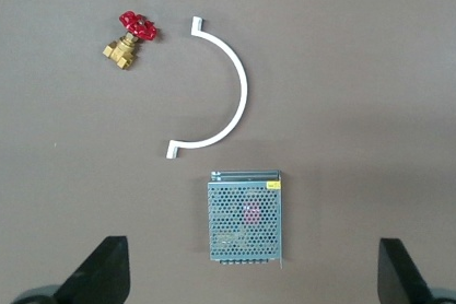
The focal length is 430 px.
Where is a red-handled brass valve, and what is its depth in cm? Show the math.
Location: (119, 51)
Endpoints: (112, 60), (144, 17)
Apparent size = √((144 - 112)² + (60 - 17)²) = 54 px
Real size ≈ 7.3 cm
Depth = focal length × real size / apparent size = 430 × 7.3 / 54 = 58.1 cm
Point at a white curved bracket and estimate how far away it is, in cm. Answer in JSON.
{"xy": [175, 144], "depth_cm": 57.9}
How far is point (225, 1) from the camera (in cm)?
59.3
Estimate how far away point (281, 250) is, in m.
0.62
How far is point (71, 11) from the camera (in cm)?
58.9
